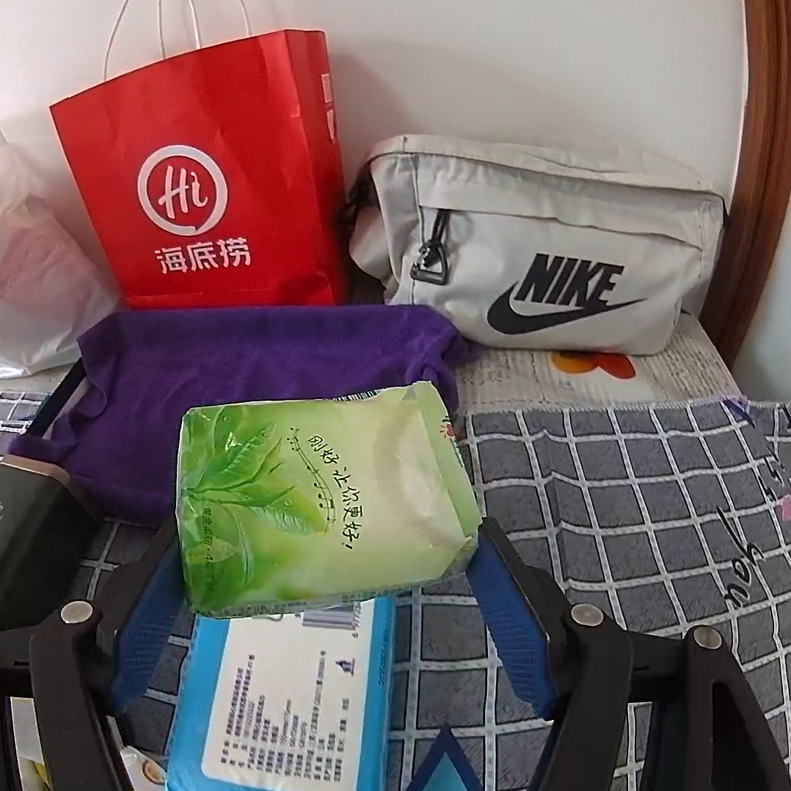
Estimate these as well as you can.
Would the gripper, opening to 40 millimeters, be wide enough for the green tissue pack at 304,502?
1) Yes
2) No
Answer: 2) No
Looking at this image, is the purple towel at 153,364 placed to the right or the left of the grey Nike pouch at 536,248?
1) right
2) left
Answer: 2) left
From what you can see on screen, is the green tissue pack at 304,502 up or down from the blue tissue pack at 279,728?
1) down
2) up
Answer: 2) up
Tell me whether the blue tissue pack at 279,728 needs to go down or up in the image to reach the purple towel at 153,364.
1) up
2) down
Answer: 1) up
